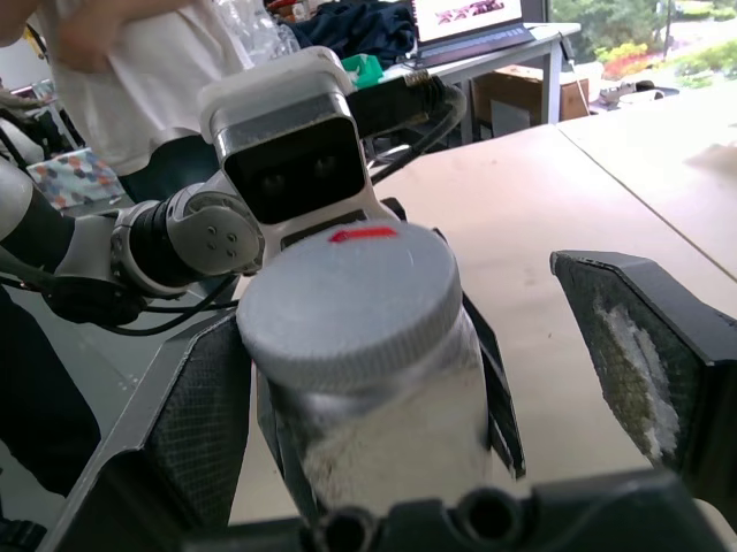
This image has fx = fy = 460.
> which one is more distant the grey lid at (346,306) or the point at (381,214)
The point at (381,214)
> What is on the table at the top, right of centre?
A laptop
> The point at (226,117) closer than 0.17m to the lens? Reply YES or NO.
YES
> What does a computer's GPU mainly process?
Graphics and parallel computations
> How far is the person at (115,69) from me, looking through this camera?
0.834m
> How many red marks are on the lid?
There is one red mark on the lid.
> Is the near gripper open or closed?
Open
> Which of these is closer to the viewer: the point at (317,383) or the point at (704,137)?
The point at (317,383)
